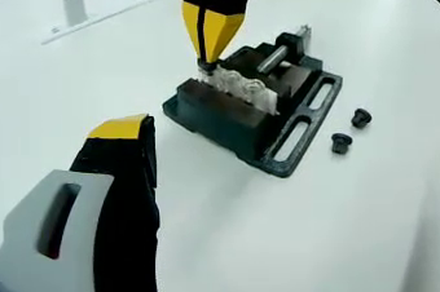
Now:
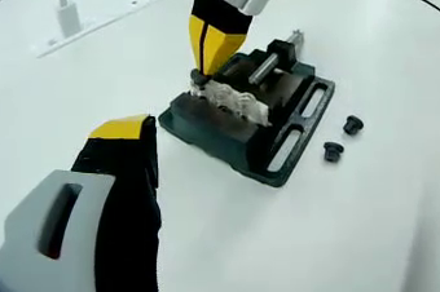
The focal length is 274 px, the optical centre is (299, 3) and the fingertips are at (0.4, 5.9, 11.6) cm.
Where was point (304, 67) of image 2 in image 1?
[312, 61]
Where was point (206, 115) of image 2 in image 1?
[213, 100]
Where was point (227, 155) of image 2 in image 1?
[232, 144]
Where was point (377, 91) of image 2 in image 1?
[384, 87]
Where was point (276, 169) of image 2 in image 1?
[282, 159]
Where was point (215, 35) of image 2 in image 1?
[215, 19]
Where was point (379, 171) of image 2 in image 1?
[387, 164]
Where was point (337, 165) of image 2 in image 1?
[345, 156]
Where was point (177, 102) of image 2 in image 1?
[184, 88]
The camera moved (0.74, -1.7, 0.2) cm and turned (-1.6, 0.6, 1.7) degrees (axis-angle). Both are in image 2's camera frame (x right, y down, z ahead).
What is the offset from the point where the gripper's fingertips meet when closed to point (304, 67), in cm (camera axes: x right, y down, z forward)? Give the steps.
Match in image 1: (312, 61)
Lens distortion: too large to triangulate
Depth ≈ 31.4 cm
Right of the camera ≈ 0.6 cm
Down from the camera ≈ 7.5 cm
From the fingertips = (right, down, depth) − fingertips = (0.6, 7.5, 31.4) − (0.4, 5.9, 11.6) = (0.2, 1.6, 19.8) cm
Would closing now pinch that exact spot? no
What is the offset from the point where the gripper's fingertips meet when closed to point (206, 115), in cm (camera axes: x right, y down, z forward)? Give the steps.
Match in image 1: (213, 100)
Lens distortion: too large to triangulate
Depth ≈ 20.0 cm
Right of the camera ≈ -7.6 cm
Down from the camera ≈ 9.1 cm
From the fingertips = (right, down, depth) − fingertips = (-7.6, 9.1, 20.0) − (0.4, 5.9, 11.6) = (-8.0, 3.2, 8.4) cm
Would closing now pinch that exact spot? no
